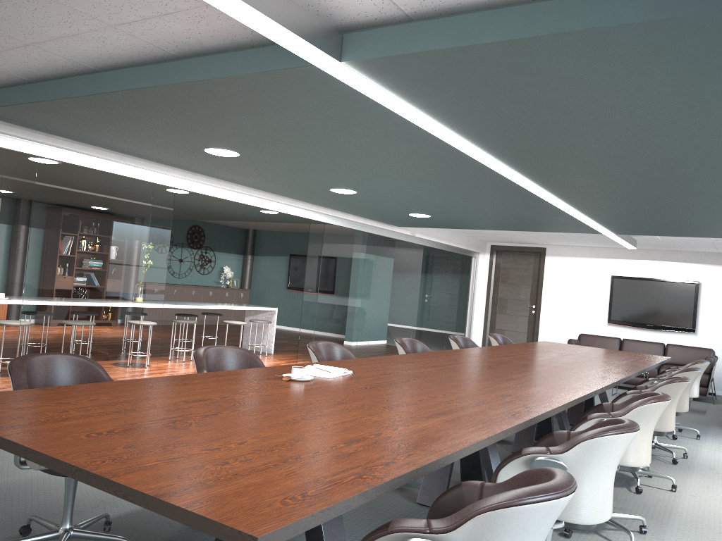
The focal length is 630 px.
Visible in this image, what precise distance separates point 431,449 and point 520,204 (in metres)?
4.15

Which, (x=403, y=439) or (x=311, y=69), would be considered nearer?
(x=403, y=439)

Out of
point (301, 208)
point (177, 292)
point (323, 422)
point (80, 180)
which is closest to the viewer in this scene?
point (323, 422)

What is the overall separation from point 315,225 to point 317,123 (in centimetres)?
398

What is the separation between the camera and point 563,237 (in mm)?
9585

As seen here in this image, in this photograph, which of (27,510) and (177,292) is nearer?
(27,510)

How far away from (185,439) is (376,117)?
2.01 metres

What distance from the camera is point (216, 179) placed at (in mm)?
5872

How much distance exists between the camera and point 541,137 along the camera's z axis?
129 inches

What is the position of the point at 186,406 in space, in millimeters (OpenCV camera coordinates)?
(-591, 462, 2117)

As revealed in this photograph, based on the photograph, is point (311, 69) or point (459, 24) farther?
point (311, 69)

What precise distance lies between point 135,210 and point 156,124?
63.3 inches

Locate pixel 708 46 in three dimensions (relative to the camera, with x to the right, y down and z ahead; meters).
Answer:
(1.11, -0.71, 1.99)

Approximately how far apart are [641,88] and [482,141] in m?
1.15

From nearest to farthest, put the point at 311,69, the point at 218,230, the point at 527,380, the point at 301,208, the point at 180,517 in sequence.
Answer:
the point at 180,517
the point at 311,69
the point at 527,380
the point at 301,208
the point at 218,230

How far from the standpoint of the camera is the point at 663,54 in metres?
2.08

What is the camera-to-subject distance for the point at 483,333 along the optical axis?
11.7 metres

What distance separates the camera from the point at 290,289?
14085 millimetres

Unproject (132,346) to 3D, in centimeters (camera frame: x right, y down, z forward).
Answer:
(-194, 65, 531)

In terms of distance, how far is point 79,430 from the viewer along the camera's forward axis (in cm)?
171

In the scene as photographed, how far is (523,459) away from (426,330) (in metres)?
7.85

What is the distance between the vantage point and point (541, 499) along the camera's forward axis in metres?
1.37

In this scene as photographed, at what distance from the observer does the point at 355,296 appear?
822 cm
